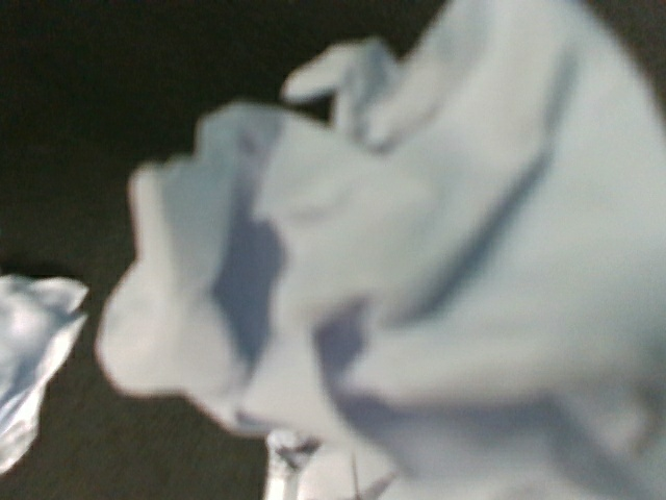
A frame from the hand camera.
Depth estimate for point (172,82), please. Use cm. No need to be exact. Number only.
17
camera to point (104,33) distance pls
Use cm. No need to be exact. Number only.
17
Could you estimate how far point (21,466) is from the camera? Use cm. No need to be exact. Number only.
18
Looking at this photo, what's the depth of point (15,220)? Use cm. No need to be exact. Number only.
17
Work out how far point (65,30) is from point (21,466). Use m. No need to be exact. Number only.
0.12
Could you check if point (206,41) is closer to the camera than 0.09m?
No.
